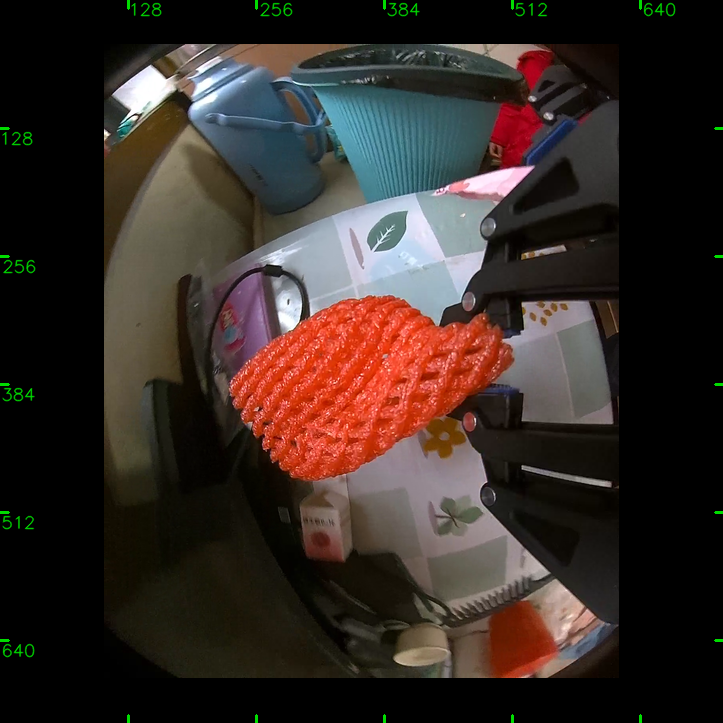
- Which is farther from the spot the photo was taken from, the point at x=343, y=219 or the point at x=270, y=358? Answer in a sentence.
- The point at x=343, y=219 sits farther back.
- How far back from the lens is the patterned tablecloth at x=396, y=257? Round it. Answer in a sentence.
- The camera is 0.24 m from the patterned tablecloth at x=396, y=257.
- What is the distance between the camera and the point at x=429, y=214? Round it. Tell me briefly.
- Close to 0.24 m.
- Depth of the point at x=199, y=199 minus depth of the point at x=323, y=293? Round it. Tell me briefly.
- About 0.05 m further away.
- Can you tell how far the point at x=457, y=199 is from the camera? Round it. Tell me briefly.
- Close to 0.23 m.
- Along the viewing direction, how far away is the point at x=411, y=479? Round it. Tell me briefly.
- Looks like 0.22 m.
